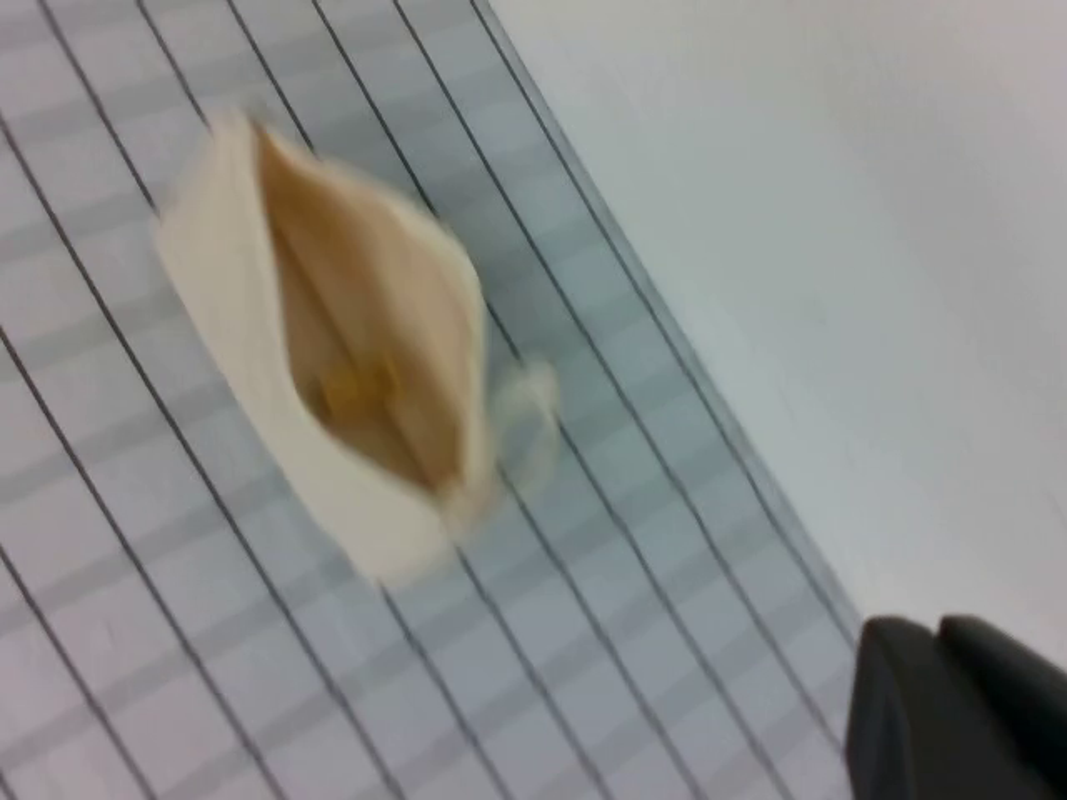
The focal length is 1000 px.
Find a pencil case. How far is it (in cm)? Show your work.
Location: (250, 317)
Endpoints: (240, 404), (462, 247)
Span in the image = sqrt((462 - 240)^2 + (404 - 247)^2) = 272 px
Actual span ≈ 11.2 cm
Distance = focal length * actual span / span in the image = 1000 * 11.2 / 272 = 41.2 cm
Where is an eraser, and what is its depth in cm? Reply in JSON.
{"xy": [355, 394], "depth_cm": 44.7}
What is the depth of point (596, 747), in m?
0.476
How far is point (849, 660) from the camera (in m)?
0.546
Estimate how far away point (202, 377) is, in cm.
43.6
